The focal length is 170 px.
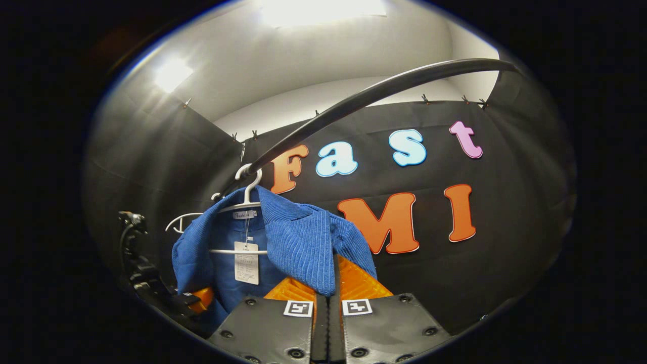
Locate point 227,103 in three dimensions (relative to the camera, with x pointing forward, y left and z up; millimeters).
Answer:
(2001, 1618, 1550)

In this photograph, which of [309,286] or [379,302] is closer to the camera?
[379,302]

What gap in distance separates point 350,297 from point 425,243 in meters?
0.817

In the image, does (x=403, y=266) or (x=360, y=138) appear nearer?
(x=403, y=266)

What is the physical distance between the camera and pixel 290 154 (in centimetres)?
121.9

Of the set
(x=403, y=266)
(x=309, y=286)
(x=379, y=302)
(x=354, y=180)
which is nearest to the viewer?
(x=379, y=302)

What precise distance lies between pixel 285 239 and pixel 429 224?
0.830m

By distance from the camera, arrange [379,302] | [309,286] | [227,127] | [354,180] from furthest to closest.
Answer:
[227,127]
[354,180]
[309,286]
[379,302]

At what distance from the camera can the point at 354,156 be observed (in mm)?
1018

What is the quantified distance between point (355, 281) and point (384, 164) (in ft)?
3.045

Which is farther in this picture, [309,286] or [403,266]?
[403,266]

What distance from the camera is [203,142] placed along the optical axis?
37.99 inches

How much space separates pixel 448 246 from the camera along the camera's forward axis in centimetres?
60.6

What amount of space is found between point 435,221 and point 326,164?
782 millimetres

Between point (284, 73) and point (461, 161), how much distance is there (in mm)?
2346

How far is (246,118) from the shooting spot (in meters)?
2.023

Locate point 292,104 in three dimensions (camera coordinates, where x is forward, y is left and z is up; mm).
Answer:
(1863, 420, 1216)

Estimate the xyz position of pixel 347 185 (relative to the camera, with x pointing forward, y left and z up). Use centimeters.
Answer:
(95.7, -13.5, 0.0)

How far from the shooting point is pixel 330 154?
109.2 cm

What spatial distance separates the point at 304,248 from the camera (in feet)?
0.401

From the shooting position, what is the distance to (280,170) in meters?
1.187

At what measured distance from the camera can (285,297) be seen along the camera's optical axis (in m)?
0.076

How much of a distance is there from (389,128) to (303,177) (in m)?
0.724
